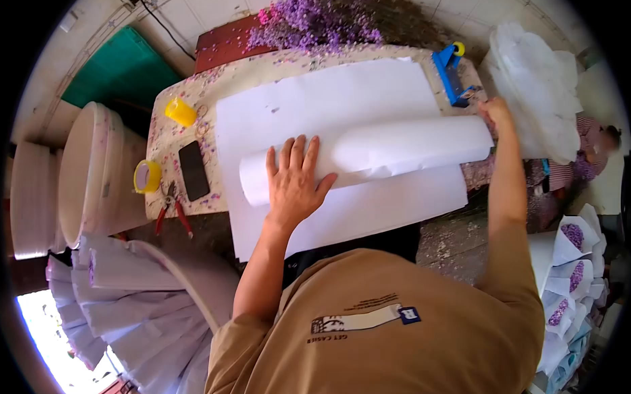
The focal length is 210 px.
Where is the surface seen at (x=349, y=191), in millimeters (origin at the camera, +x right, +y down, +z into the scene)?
(82, -13, 502)

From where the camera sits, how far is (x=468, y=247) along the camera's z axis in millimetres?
1062

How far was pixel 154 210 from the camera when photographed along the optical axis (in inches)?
20.55

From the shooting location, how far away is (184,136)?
1.721ft

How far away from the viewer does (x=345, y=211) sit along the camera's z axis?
1.621 feet

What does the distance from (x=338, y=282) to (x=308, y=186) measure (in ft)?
0.574

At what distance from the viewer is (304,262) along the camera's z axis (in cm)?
46.8

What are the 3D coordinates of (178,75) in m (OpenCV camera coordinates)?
(-0.684, -0.609, 0.737)

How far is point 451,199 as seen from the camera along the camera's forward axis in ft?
1.531

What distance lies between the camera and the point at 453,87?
1.541ft

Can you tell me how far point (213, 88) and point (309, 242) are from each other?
547 mm

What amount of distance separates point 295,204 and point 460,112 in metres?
0.575

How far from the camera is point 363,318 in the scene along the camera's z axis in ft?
0.741

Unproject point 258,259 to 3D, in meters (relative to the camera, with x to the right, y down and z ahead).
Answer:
(-0.103, 0.111, 0.350)

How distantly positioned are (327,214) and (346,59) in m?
0.461

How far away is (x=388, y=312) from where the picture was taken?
222mm
